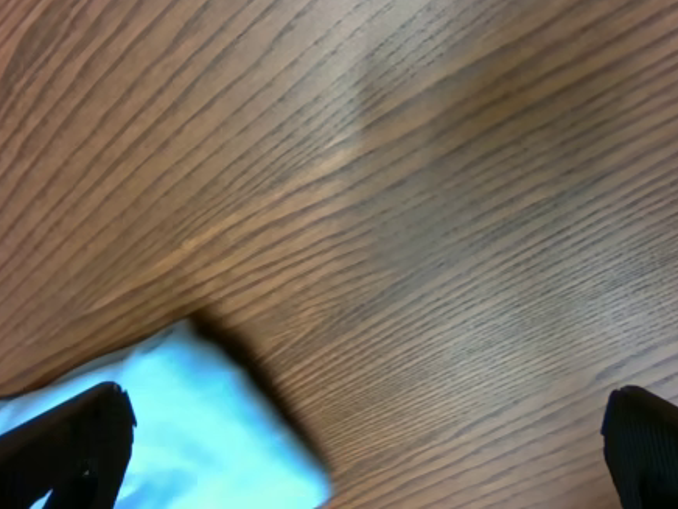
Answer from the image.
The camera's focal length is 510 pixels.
The up/down offset of the blue cloth at (221, 456) from the tool axis, in the gripper's own frame, is eighteen centimetres down.
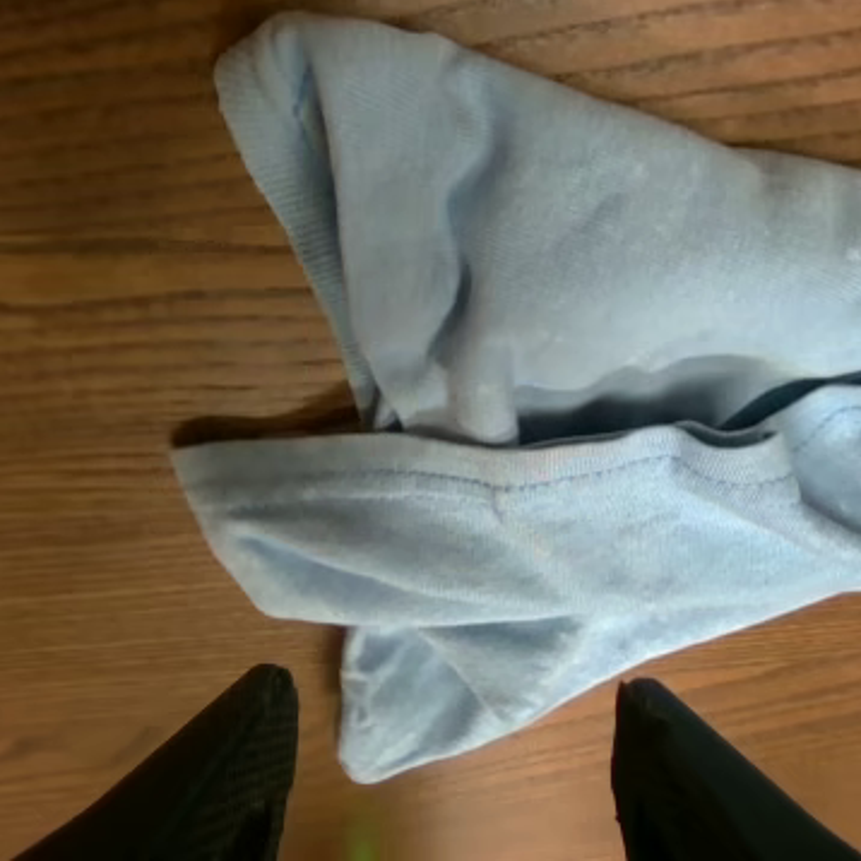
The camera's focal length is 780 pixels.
The up/down offset of the blue cloth at (758, 381) from the tool axis, in the gripper's own frame, is one centimetre up.
